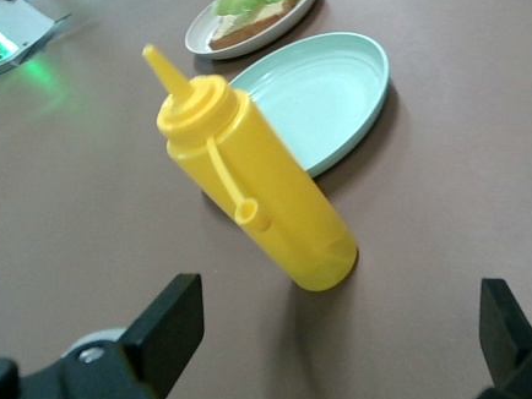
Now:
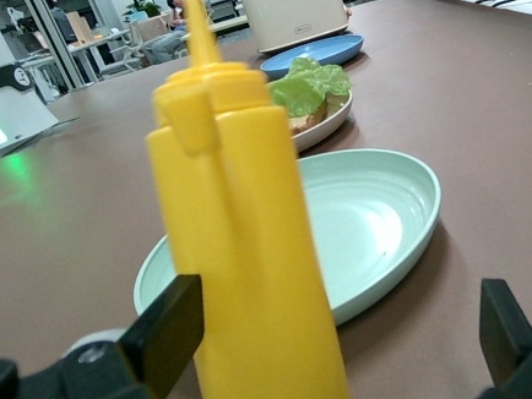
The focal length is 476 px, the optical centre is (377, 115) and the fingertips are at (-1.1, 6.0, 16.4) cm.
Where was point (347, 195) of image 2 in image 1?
[322, 70]
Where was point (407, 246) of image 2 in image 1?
[367, 109]
